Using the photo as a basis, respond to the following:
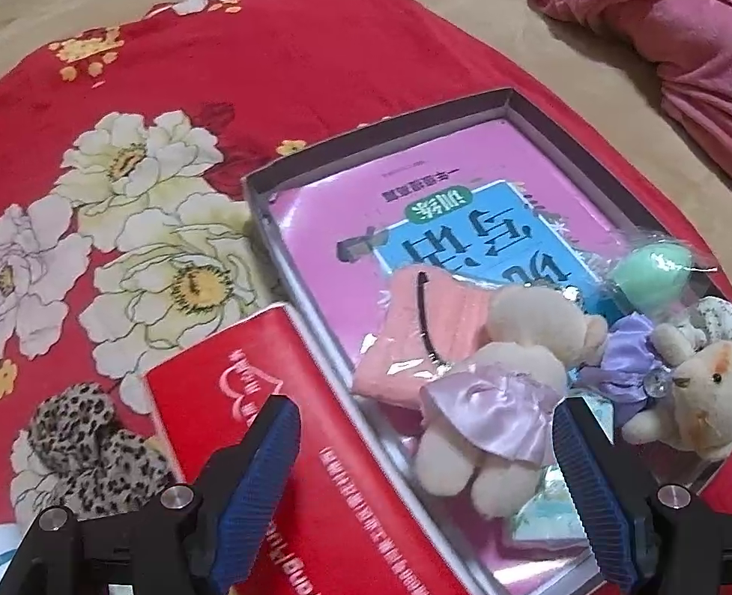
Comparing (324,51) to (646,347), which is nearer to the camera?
(646,347)

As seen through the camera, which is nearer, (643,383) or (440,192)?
(643,383)

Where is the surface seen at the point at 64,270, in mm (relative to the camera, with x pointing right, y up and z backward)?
(-229, 18, -295)

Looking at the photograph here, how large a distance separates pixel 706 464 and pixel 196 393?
25.4cm

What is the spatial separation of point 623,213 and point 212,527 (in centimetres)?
31.5

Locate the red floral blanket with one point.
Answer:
(103, 93)

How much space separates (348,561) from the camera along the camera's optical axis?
135mm

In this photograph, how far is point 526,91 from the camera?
38.5 centimetres

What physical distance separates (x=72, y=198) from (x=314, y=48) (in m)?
0.272

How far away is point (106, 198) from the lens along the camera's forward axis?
1.073ft

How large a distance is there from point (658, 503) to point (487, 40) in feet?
1.712

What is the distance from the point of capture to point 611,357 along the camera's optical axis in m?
0.218

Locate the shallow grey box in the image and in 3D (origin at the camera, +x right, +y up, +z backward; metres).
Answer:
[267,190], at (-0.067, 0.070, -0.300)

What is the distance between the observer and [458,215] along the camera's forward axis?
30.4 centimetres

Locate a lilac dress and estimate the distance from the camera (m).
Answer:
[500,408], 0.168 m

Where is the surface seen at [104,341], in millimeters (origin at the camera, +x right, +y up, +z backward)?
(-170, -29, -264)

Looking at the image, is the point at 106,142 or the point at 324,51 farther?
the point at 324,51

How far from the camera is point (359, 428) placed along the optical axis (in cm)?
16.2

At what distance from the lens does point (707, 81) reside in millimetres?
321

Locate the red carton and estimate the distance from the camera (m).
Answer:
[365, 580], 0.132 m

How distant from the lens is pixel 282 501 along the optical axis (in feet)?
0.477
